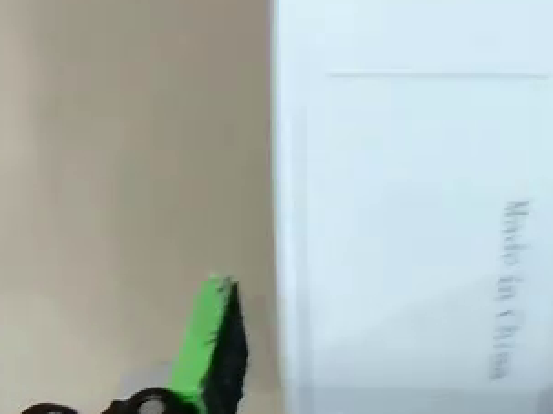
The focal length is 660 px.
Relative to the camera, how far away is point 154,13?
158 mm

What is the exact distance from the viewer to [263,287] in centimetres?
17.8

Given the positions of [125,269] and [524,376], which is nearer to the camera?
[524,376]

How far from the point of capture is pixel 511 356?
0.101m

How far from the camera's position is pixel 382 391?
0.106m

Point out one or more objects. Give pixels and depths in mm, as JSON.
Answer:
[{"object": "white rounded plastic clock", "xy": [437, 137], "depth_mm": 89}]

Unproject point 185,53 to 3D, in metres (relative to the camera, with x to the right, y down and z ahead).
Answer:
(-0.023, -0.037, 0.160)

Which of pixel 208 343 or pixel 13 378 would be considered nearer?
pixel 208 343

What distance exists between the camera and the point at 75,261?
18.3cm

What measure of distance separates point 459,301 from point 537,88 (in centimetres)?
3.5

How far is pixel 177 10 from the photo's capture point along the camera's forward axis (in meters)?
0.157

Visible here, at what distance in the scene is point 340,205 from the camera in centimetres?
9.5

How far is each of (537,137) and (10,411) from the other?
19.0cm

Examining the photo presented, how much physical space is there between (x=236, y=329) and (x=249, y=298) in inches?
1.33

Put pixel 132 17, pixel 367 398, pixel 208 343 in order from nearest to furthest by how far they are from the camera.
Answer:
pixel 367 398
pixel 208 343
pixel 132 17

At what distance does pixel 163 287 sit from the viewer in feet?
0.596

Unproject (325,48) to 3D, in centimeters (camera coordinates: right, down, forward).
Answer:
(0.6, -2.1, 8.7)
